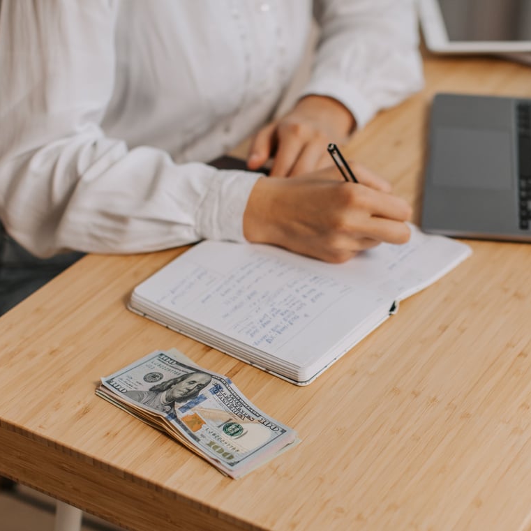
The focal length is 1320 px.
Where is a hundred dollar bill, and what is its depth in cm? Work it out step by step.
Location: (199, 412)
Endpoints: (117, 372), (281, 451)
Span in the image = sqrt((281 - 117)^2 + (451 - 372)^2) = 182 px
True span ≈ 14.2 cm
Depth = focal length * true span / span in the image = 1320 * 14.2 / 182 = 103.0 cm
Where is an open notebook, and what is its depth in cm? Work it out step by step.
Location: (288, 298)
Endpoints: (133, 310), (470, 252)
Span in the image = sqrt((470 - 133)^2 + (310 - 252)^2) = 342 px
True span ≈ 29.3 cm
Depth = focal length * true span / span in the image = 1320 * 29.3 / 342 = 113.1 cm
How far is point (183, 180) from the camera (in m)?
1.20
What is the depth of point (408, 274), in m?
1.16
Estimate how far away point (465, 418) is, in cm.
102.9
